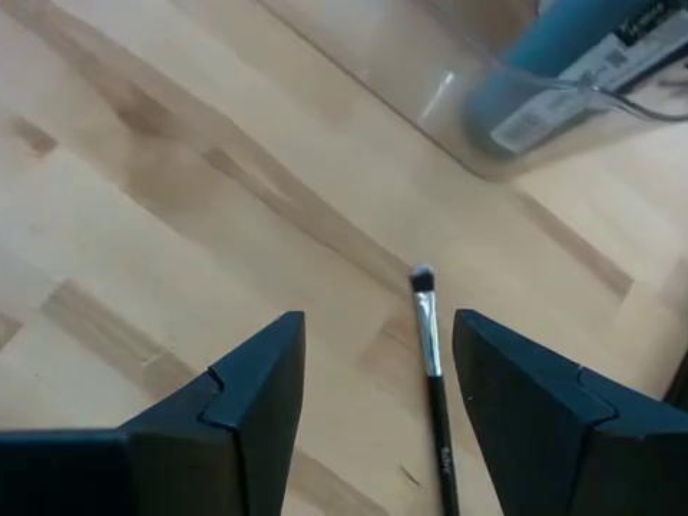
- Estimate the distance from the camera to the spot at pixel 271,244. In m, please.
= 0.225
- Let me check the distance from the spot at pixel 473,371 to the spot at pixel 271,244. In m, please.
= 0.143
- Find the distance between the spot at pixel 629,413 and the camera. In m, please.
= 0.062
